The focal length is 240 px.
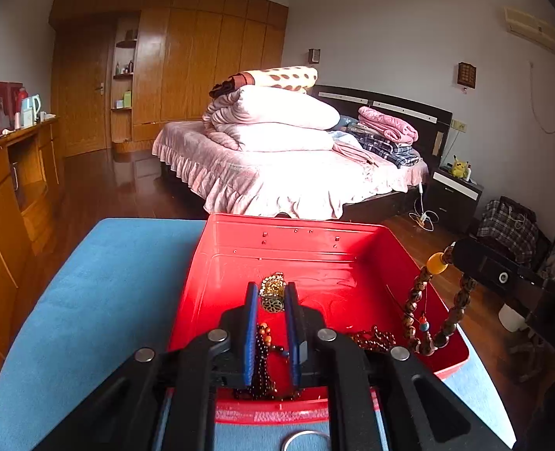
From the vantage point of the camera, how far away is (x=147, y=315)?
22.3 centimetres

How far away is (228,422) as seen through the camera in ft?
0.45

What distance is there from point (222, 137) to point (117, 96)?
263.0 centimetres

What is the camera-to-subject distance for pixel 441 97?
5.724ft

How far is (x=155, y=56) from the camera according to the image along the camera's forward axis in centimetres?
225.3

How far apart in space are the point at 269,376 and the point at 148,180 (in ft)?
7.48

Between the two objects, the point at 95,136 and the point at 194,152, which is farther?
the point at 95,136

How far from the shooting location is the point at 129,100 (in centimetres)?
241.3

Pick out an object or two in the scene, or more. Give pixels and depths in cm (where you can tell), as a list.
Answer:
- red box (231,258): 33.1 cm
- bed (290,172): 98.7 cm
- blue cloth (107,293): 23.2 cm
- silver bangle (305,448)

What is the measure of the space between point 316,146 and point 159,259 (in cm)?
116.5

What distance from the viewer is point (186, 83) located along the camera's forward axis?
2.71 meters

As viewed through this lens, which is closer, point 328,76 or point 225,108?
point 225,108

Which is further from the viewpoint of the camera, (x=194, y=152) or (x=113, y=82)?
(x=113, y=82)

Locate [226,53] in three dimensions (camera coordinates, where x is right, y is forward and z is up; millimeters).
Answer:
(-720, 2785, 2526)

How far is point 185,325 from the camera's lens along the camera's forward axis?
167mm

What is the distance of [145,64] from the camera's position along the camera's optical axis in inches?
87.77

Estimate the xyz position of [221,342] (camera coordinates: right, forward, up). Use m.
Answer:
(-0.019, 0.072, -0.039)

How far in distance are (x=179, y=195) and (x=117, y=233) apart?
1.60 m
